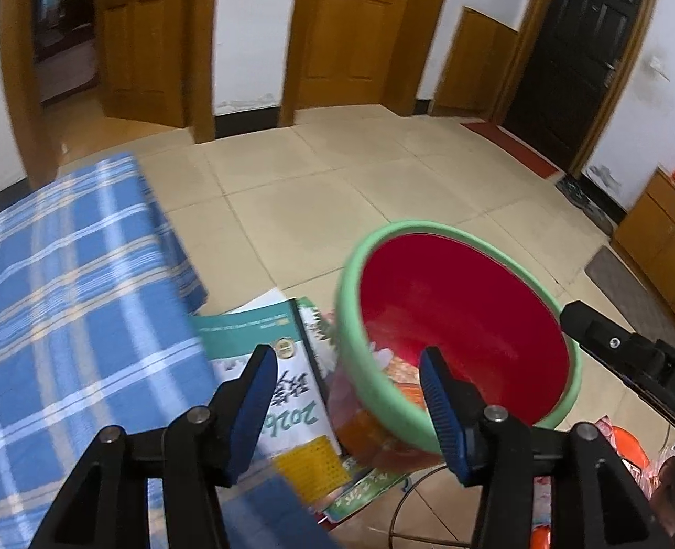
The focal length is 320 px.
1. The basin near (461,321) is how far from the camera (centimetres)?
Around 40.2 centimetres.
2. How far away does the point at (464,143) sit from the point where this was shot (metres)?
1.861 metres from the camera.
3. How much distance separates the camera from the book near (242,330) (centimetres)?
Maybe 48.6 centimetres.
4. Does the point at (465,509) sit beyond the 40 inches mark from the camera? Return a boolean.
False
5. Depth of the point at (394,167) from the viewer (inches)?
That's 57.5 inches.
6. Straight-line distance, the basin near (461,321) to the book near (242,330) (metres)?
Close to 0.324 metres.
